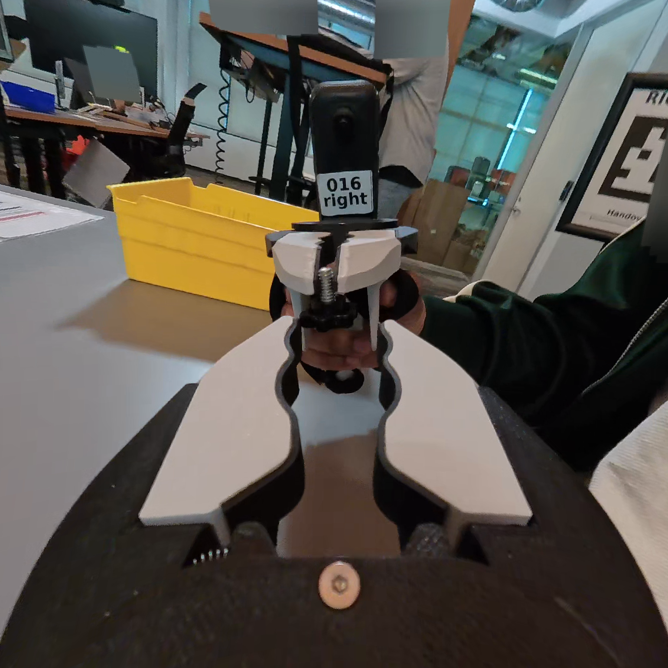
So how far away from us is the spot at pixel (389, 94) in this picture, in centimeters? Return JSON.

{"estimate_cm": 155.6}

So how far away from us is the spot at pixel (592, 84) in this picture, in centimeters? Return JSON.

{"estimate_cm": 278.5}

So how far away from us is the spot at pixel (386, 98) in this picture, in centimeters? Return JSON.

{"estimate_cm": 156.7}

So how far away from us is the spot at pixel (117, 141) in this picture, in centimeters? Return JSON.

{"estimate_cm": 330.9}

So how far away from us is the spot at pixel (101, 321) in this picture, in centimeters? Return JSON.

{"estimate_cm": 33.7}

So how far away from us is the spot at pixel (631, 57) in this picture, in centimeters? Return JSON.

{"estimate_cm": 246.7}

